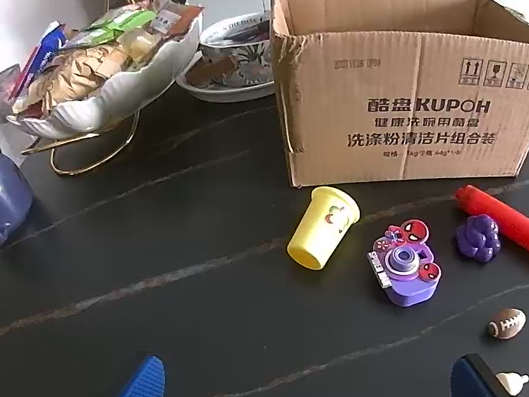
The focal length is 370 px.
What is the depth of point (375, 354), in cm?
24.8
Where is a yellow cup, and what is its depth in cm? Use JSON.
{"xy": [329, 215], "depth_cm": 27.8}
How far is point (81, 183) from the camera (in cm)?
39.3
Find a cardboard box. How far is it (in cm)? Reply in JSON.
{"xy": [393, 82], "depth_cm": 25.2}
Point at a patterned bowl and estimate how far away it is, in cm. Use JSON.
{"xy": [232, 32], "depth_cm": 49.3}
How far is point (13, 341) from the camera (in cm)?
26.9
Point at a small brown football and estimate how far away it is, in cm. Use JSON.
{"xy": [508, 322], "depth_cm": 23.0}
